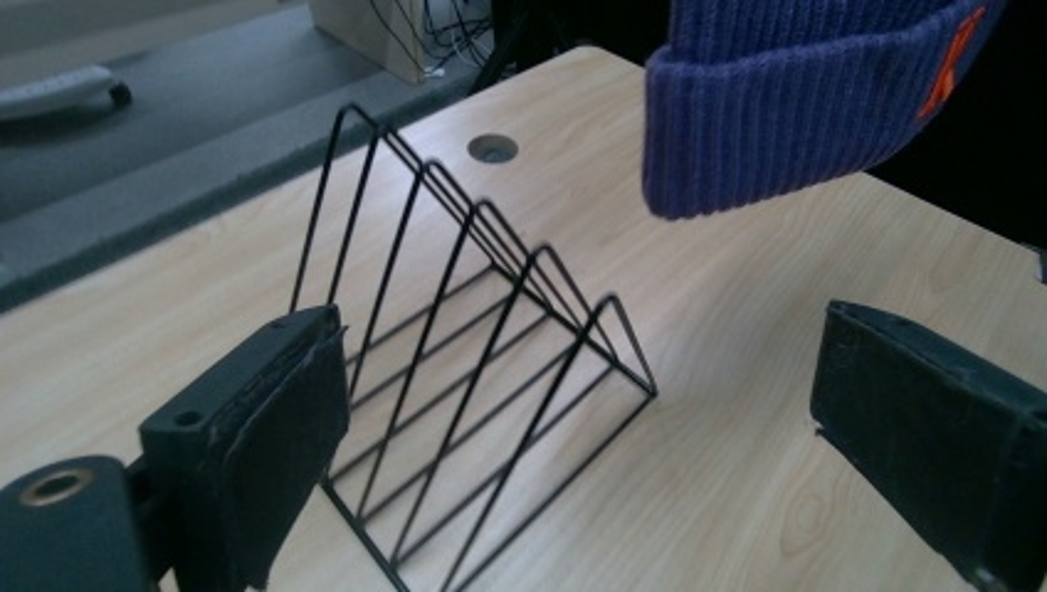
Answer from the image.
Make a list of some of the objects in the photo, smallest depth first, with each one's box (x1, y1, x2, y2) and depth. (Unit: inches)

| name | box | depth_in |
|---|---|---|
| blue knit beanie | [642, 0, 1005, 220] | 7.8 |
| black wire rack | [289, 104, 657, 590] | 14.1 |

